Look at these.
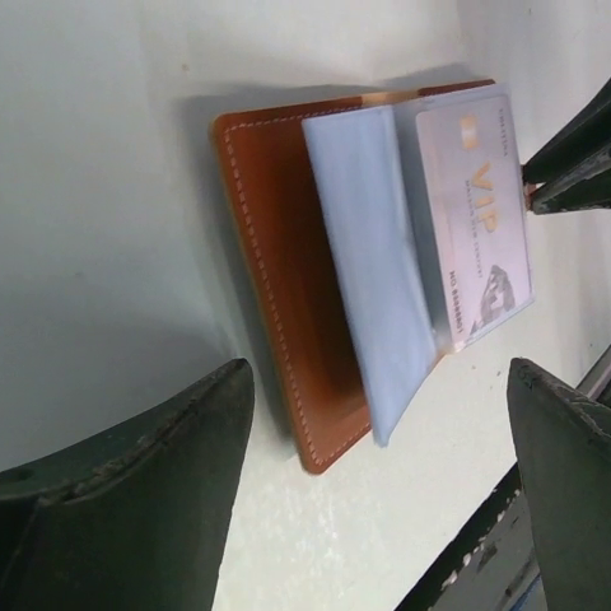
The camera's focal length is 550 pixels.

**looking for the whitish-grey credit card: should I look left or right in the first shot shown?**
Right

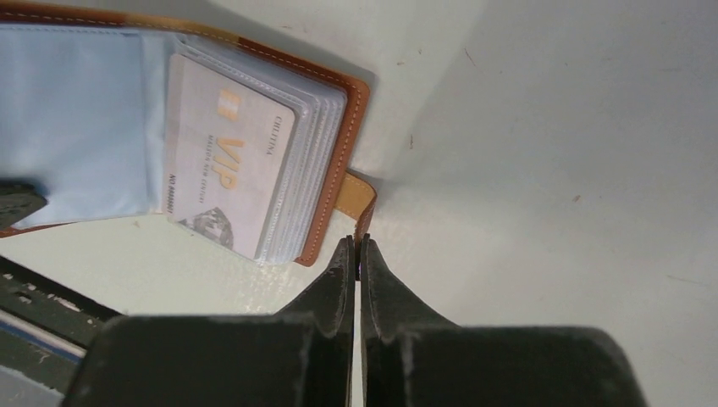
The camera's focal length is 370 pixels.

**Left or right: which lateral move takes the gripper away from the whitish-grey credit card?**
Right

